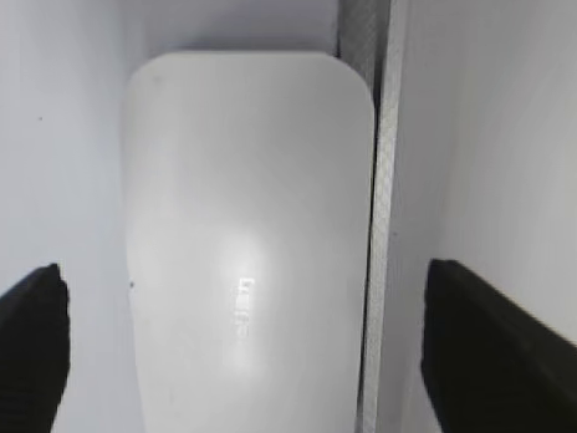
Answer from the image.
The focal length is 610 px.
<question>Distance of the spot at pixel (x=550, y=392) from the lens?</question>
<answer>8.0 cm</answer>
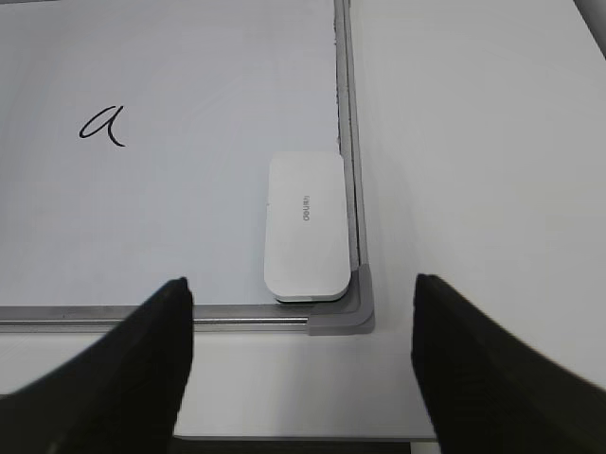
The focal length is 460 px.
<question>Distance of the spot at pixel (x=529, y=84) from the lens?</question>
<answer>45.7 cm</answer>
